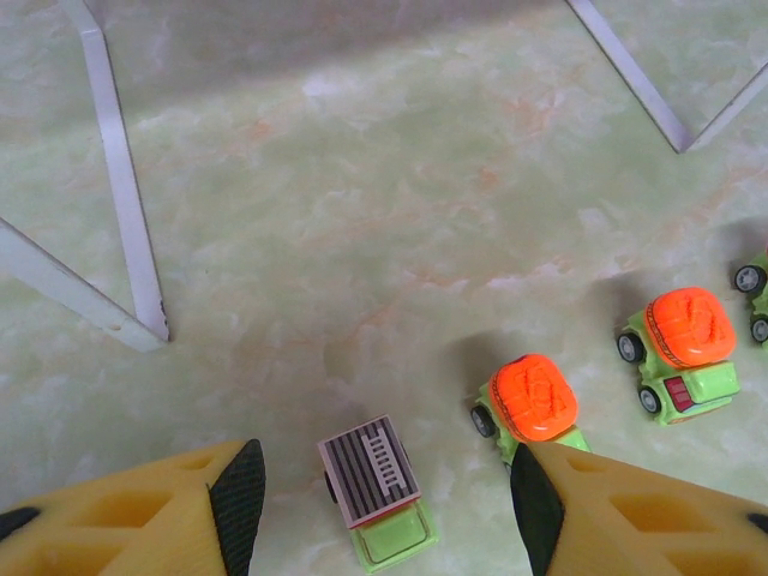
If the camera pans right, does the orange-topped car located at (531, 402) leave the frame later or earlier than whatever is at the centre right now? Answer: Later.
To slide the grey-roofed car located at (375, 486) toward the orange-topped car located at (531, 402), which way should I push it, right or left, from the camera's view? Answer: Right.
